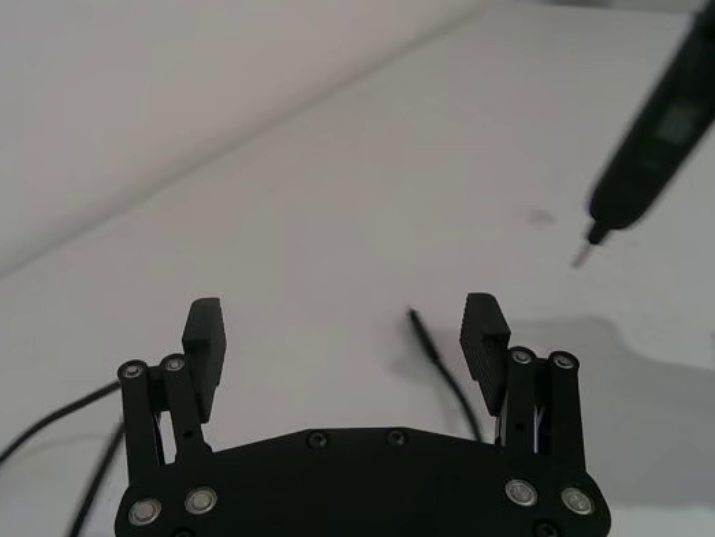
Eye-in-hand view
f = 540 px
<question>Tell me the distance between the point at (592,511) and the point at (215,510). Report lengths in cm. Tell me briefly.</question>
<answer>It's about 6.8 cm.</answer>
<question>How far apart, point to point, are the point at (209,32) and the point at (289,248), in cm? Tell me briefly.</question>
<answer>Around 23.0 cm, point to point.</answer>
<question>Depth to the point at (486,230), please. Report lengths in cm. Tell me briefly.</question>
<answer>Estimated at 38.1 cm.</answer>
